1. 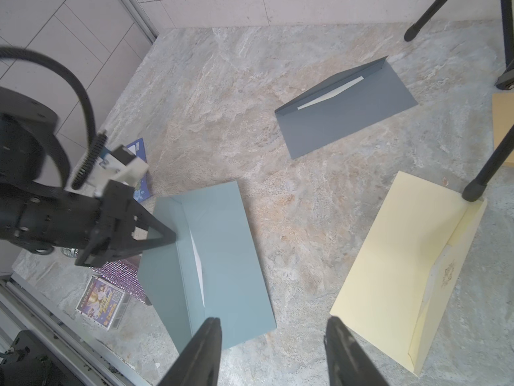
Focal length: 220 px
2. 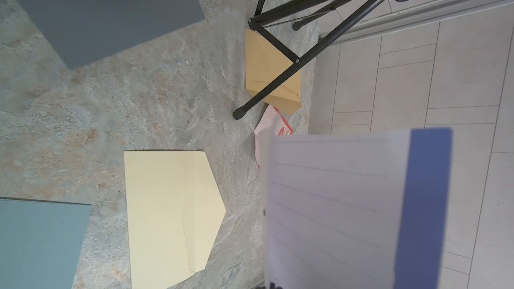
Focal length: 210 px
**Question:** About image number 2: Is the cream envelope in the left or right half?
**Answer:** left

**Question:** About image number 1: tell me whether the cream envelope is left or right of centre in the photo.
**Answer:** right

